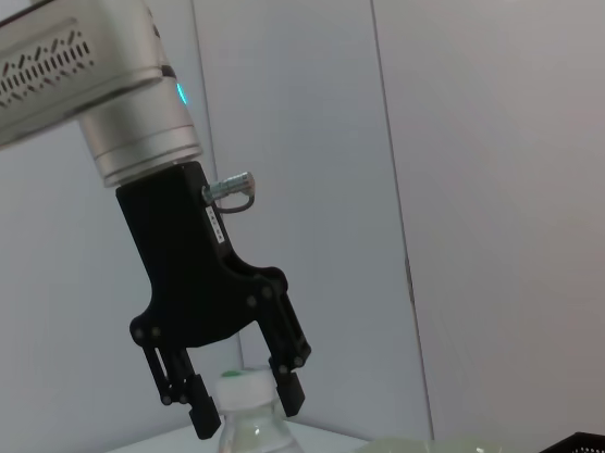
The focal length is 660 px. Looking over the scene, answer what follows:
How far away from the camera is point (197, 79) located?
99.5cm

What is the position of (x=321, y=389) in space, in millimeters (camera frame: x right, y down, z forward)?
(24, 208, 839)

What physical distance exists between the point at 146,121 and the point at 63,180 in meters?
0.622

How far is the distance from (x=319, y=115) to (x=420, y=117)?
0.163 metres

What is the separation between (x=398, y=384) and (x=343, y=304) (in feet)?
0.378

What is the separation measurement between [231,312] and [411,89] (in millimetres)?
414

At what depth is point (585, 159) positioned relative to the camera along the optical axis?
0.524 meters

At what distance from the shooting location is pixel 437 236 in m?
0.653

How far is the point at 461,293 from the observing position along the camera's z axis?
2.088 feet

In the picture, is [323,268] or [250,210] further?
[250,210]

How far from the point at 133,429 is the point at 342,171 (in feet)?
1.518

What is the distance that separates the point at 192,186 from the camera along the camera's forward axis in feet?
1.011

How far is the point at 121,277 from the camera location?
90.5 cm

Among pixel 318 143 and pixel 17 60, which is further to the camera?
pixel 318 143

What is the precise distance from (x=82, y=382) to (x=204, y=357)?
0.177 metres

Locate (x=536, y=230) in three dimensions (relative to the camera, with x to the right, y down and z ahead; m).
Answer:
(0.199, 0.004, 0.564)

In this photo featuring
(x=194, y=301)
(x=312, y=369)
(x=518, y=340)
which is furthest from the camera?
(x=312, y=369)

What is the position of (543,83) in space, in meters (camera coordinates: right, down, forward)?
(0.197, -0.118, 0.547)

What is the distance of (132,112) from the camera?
29.5 centimetres

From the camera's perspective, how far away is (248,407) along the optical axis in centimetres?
34.7

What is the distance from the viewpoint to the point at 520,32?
0.559 m

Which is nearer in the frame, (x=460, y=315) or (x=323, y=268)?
(x=460, y=315)

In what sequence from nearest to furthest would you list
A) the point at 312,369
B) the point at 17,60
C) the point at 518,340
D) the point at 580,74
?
1. the point at 17,60
2. the point at 580,74
3. the point at 518,340
4. the point at 312,369
